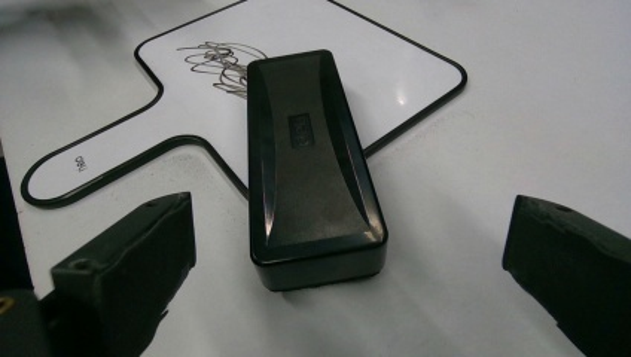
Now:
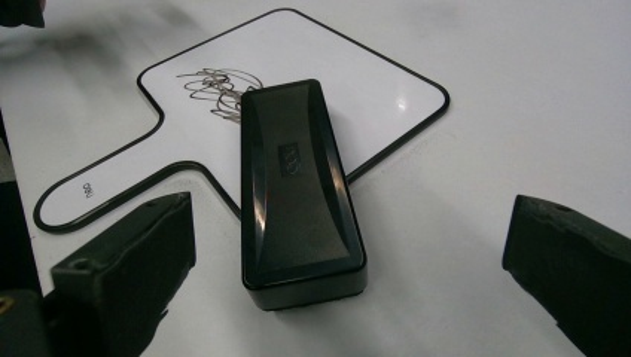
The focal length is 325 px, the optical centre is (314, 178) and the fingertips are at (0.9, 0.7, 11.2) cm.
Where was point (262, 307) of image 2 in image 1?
[270, 286]
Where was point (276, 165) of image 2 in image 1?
[286, 137]
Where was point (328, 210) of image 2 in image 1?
[344, 183]
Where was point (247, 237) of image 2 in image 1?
[256, 209]
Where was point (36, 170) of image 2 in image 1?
[24, 143]
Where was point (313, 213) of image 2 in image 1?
[327, 186]
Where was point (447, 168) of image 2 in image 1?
[465, 147]
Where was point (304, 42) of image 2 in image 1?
[312, 17]
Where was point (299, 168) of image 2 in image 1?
[311, 140]
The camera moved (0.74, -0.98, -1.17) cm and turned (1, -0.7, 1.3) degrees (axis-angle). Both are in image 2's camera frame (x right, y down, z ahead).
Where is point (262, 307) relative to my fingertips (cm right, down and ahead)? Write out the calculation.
Match in image 1: (270, 286)
Lens distortion: small
Corrected for the turn = (270, 286) rotated by (-1, 0.7, -1.3) degrees = (276, 293)
Shift in x = 276 - 262 = 14 px
Pixels from centre = 276 - 314 = -38 px
Depth = (focal length * move right - pixels from centre * move ahead) / shift = (325 * 0.74 - (-38) * (-1.17)) / 14 = (240.5 - 44.46) / 14 = 196.04 / 14 = 14.0 cm
Right of the camera = (x - centre x) * depth / focal length = (262 - 314) * 14.0 / 325 = -2.2 cm
Down from the camera = (y - centre y) * depth / focal length = (307 - 178) * 14.0 / 325 = 5.6 cm
Offset = (right, down, depth) - fingertips = (-2.2, 5.6, 14.0) - (0.9, 0.7, 11.2) = (-3.1, 4.9, 2.8) cm
Between the fingers? no
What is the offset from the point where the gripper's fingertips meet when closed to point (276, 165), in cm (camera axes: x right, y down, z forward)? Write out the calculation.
Match in image 1: (286, 137)
Lens distortion: small
Corrected for the turn = (286, 137) rotated by (-1, 0.7, -1.3) degrees = (289, 143)
Shift in y = 143 - 165 = -22 px
Pixels from centre = 143 - 178 = -35 px
Depth = (focal length * move down - pixels from centre * move ahead) / shift = (325 * (-0.98) - (-35) * (-1.17)) / (-22) = (-318.5 - 40.95) / (-22) = -359.45 / (-22) = 16.3 cm
Right of the camera = (x - centre x) * depth / focal length = (276 - 314) * 16.3 / 325 = -1.9 cm
Down from the camera = (y - centre y) * depth / focal length = (165 - 178) * 16.3 / 325 = -0.7 cm
Offset = (right, down, depth) - fingertips = (-1.9, -0.7, 16.3) - (0.9, 0.7, 11.2) = (-2.8, -1.4, 5.1) cm
Between the fingers? no
